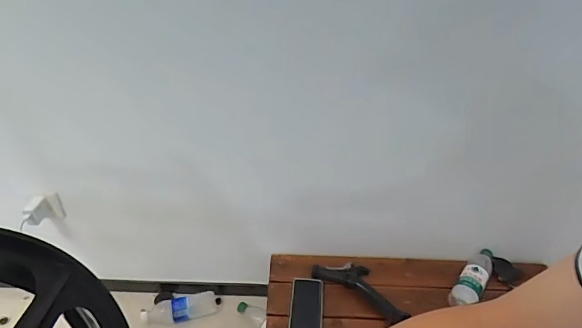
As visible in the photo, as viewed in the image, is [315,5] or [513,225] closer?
[315,5]

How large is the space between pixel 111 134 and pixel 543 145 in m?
0.975

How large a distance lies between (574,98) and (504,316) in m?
0.686

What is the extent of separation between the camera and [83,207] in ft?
3.225

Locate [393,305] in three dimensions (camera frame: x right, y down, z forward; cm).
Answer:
(25.8, 35.6, 94.8)

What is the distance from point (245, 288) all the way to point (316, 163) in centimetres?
52.7

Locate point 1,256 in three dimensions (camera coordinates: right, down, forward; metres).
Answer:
(-0.320, 0.102, 0.416)

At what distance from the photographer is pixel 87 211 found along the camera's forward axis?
0.992 meters

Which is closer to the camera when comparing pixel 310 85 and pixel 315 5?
pixel 315 5

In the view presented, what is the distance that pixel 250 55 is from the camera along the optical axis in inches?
19.89

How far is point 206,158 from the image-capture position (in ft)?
2.772

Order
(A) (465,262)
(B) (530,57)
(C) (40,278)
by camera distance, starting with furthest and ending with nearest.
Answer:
(A) (465,262)
(B) (530,57)
(C) (40,278)

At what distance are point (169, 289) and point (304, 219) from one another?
0.503 metres

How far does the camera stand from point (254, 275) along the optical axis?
3.708ft

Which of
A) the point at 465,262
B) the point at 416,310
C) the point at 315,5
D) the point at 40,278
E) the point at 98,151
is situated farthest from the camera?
the point at 465,262

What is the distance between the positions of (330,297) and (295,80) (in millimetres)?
606

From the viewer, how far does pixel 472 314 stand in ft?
1.103

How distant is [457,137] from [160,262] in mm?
872

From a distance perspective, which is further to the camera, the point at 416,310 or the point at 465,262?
the point at 465,262

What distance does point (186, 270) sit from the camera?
1.121m

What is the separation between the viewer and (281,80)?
1.918ft

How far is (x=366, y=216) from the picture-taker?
100.5cm

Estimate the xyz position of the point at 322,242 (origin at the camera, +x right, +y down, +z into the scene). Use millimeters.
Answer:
(89, 220, 1062)
